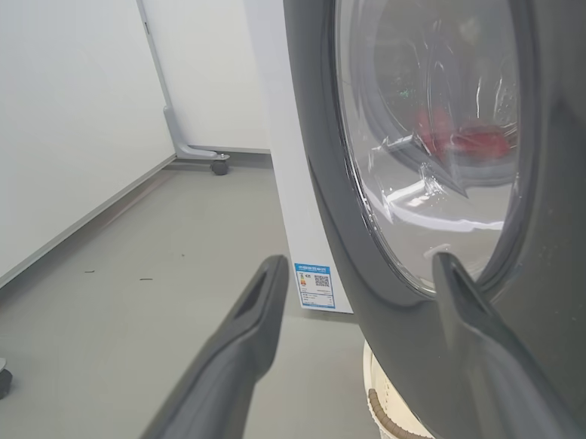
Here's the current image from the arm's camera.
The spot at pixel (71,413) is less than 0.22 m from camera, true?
no
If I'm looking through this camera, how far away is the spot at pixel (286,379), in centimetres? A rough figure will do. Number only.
55
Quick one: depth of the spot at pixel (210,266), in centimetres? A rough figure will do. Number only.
74
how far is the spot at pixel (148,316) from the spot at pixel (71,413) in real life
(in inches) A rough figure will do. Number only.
7
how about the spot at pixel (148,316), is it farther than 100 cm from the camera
no
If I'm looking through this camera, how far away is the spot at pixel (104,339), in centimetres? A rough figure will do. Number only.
60
